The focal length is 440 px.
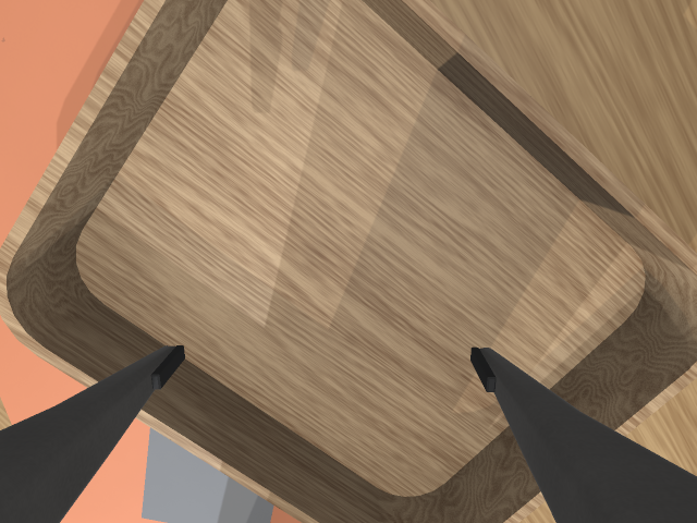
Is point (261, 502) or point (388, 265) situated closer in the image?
point (388, 265)

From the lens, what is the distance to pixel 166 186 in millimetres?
197

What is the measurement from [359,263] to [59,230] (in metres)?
0.127

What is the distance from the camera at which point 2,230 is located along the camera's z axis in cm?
20.8

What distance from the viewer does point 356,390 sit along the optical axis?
0.226m

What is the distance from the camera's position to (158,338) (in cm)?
22.0

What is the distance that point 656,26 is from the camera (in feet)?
0.581

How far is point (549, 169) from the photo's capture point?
0.187m

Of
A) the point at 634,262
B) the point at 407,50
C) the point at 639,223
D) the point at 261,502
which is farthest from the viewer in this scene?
the point at 261,502

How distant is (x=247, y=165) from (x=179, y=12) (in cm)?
6.2

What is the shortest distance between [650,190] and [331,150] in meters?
0.142

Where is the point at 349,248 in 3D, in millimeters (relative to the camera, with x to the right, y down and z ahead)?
(0, -6, 203)

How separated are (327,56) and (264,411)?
17.2cm

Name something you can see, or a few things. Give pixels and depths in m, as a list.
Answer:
- tile [194,489]: 0.247 m
- tray [344,256]: 0.205 m

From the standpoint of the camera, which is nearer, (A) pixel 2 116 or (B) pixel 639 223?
(B) pixel 639 223

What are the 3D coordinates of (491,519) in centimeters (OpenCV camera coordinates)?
(6.5, 11.7, 20.2)

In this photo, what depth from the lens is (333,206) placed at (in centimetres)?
19.8

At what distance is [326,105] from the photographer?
185 mm
